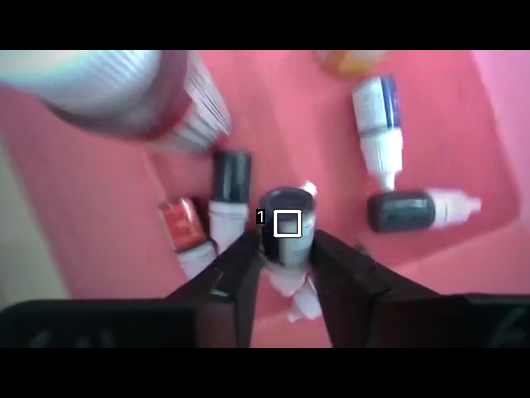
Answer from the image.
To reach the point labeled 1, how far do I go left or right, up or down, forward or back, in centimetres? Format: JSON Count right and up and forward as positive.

{"right_cm": -0.3, "up_cm": 1.8, "forward_cm": -1.8}

